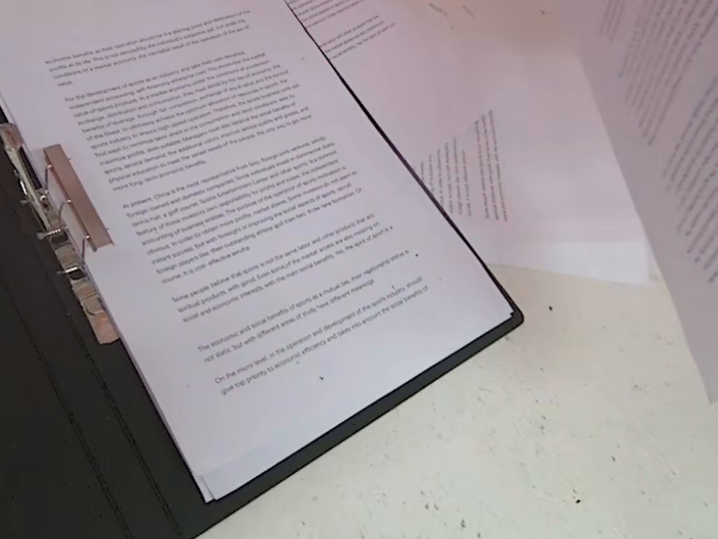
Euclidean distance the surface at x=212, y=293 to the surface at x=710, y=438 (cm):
31
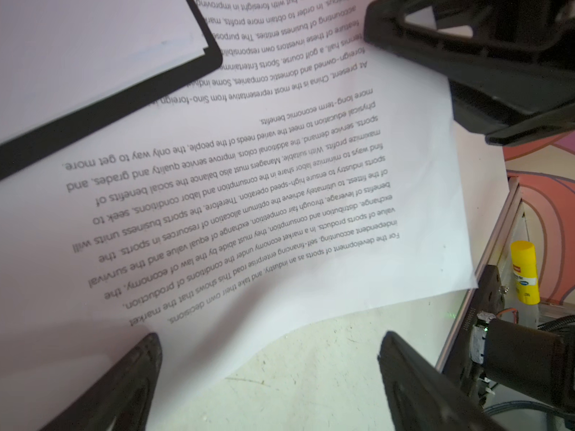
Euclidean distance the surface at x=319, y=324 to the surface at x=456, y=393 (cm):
9
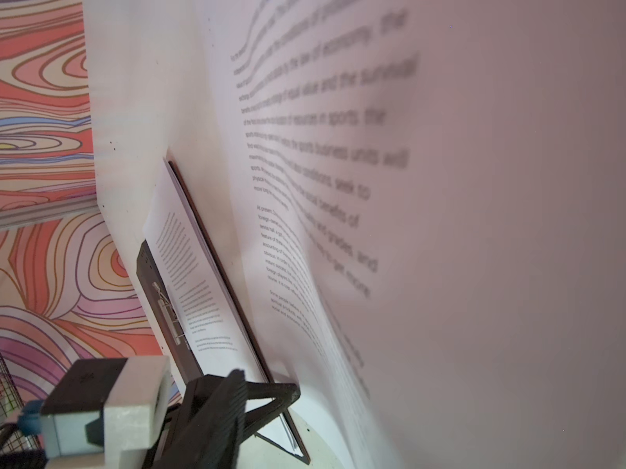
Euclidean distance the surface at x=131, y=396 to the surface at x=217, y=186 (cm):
14
